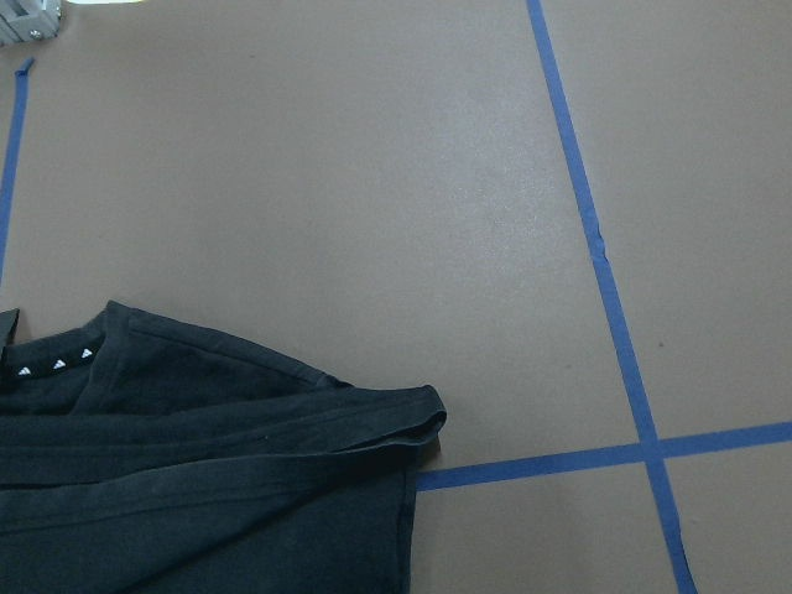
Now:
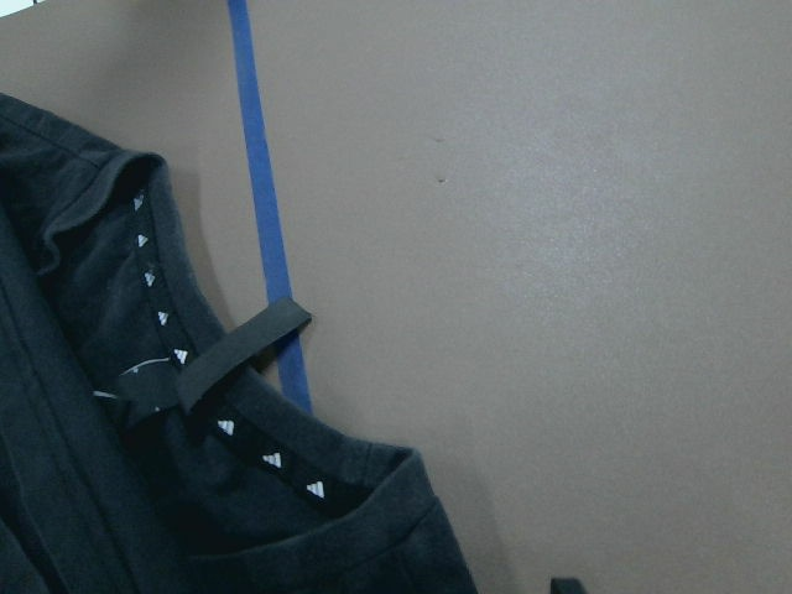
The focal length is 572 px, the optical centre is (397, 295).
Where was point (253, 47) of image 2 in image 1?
[25, 117]
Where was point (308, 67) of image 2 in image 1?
[54, 140]
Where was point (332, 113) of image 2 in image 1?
[57, 178]
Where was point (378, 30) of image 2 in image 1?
[103, 121]
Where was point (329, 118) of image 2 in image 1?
[55, 181]
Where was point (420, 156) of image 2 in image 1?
[96, 218]
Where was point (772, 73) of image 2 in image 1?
[300, 201]
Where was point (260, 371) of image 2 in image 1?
out of view
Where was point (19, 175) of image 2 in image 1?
out of view
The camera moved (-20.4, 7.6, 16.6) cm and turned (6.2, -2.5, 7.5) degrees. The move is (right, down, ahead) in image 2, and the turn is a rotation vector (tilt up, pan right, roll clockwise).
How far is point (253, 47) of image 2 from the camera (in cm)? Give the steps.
In image 1: (25, 117)
Lens distortion: small
With the camera's turn undone = (25, 117) rotated by (-6.2, 2.5, -7.5) degrees = (52, 232)
Parallax in x = 52 - 253 = -201 px
Pixels from centre = 52 - 397 = -345 px
Depth = (focal length * move right - pixels from centre * move ahead) / parallax = (572 * (-20.4) - (-345) * 16.6) / (-201) = (-11668.8 - (-5727)) / (-201) = -5941.8 / (-201) = 29.6 cm
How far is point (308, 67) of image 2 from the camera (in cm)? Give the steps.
In image 1: (54, 140)
Lens distortion: small
With the camera's turn undone = (54, 140) rotated by (-6.2, 2.5, -7.5) degrees = (81, 250)
Parallax in x = 81 - 308 = -227 px
Pixels from centre = 81 - 397 = -316 px
Depth = (focal length * move right - pixels from centre * move ahead) / parallax = (572 * (-20.4) - (-316) * 16.6) / (-227) = (-11668.8 - (-5245.6)) / (-227) = -6423.2 / (-227) = 28.3 cm
